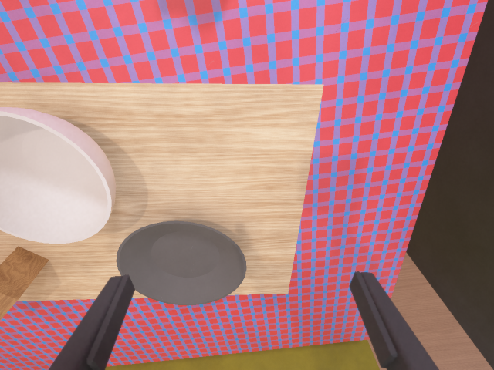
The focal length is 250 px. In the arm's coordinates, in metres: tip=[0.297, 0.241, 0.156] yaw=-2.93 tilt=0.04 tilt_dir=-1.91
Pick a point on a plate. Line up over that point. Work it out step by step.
Plate: pixel (181, 263)
Spot straight below the gripper: (238, 130)
Offset right in the picture ≈ -0.073 m
Offset up in the picture ≈ -0.170 m
Picture right, in the arm's axes = (cos(yaw), sin(yaw)) = (cos(-2.93), sin(-2.93)) = (-0.978, -0.210)
Picture up, in the arm's axes = (-sin(yaw), cos(yaw)) = (0.210, -0.978)
Move = offset right · picture right + offset up · picture up = -0.073 · (-0.978, -0.210) + (-0.170) · (0.210, -0.978) = (0.036, 0.182) m
New position = tip + move = (0.297, 0.241) + (0.036, 0.182) = (0.333, 0.423) m
Length of the move = √(0.036² + 0.182²) = 0.186 m
Already lined up (within 0.02 m)? 0.186 ≥ 0.02, so no
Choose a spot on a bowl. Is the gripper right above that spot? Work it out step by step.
Bowl: pixel (52, 179)
Spot straight below the gripper: (238, 130)
Offset right in the picture ≈ -0.178 m
Offset up in the picture ≈ -0.045 m
Picture right, in the arm's axes = (cos(yaw), sin(yaw)) = (cos(-2.93), sin(-2.93)) = (-0.978, -0.210)
Picture up, in the arm's axes = (-sin(yaw), cos(yaw)) = (0.210, -0.978)
Move = offset right · picture right + offset up · picture up = -0.178 · (-0.978, -0.210) + (-0.045) · (0.210, -0.978) = (0.165, 0.081) m
New position = tip + move = (0.297, 0.241) + (0.165, 0.081) = (0.462, 0.322) m
Length of the move = √(0.165² + 0.081²) = 0.184 m
Lined up (within 0.02 m)? 0.184 ≥ 0.02, so no
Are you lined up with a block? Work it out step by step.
Block: pixel (18, 276)
Spot straight below the gripper: (238, 130)
Offset right in the picture ≈ -0.242 m
Offset up in the picture ≈ -0.152 m
Picture right, in the arm's axes = (cos(yaw), sin(yaw)) = (cos(-2.93), sin(-2.93)) = (-0.978, -0.210)
Picture up, in the arm's axes = (-sin(yaw), cos(yaw)) = (0.210, -0.978)
Move = offset right · picture right + offset up · picture up = -0.242 · (-0.978, -0.210) + (-0.152) · (0.210, -0.978) = (0.205, 0.199) m
New position = tip + move = (0.297, 0.241) + (0.205, 0.199) = (0.502, 0.440) m
Length of the move = √(0.205² + 0.199²) = 0.286 m
Lined up (within 0.02 m)? 0.286 ≥ 0.02, so no
